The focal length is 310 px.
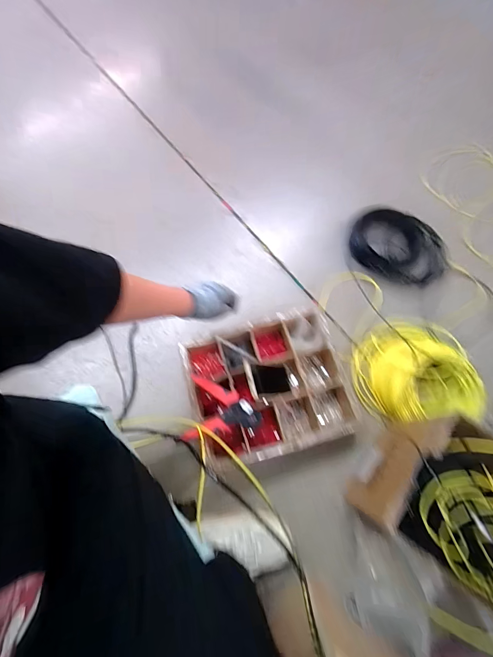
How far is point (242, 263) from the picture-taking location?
870mm

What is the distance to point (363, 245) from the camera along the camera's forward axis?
32.91 inches

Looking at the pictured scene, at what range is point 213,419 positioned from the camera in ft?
2.011

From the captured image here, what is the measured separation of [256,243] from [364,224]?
0.974ft

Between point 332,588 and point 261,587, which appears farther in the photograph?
point 261,587

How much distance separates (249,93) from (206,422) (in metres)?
1.812

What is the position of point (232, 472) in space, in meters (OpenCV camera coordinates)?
(-0.027, 0.288, 0.614)

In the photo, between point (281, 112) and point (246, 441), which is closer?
point (246, 441)

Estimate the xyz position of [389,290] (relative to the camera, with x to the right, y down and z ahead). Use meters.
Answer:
(0.379, -0.101, 0.816)

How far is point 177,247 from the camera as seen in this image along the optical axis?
92.4 centimetres

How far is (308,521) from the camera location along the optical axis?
2.104 feet

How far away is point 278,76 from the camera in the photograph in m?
1.496

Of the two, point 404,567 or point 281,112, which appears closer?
point 404,567

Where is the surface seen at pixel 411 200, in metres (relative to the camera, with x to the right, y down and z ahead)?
(0.526, -0.407, 0.978)

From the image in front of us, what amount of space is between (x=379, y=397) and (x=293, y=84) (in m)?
1.543

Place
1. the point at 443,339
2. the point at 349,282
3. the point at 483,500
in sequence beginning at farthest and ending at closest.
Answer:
1. the point at 349,282
2. the point at 443,339
3. the point at 483,500

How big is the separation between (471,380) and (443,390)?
5.8 cm

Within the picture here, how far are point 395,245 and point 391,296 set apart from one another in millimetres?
143

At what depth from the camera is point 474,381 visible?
0.650m

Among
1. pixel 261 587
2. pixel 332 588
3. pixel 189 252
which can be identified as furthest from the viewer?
pixel 189 252

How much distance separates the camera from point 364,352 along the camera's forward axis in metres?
0.763

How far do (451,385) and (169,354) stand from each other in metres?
0.653

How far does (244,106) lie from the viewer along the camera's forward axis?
1692 millimetres
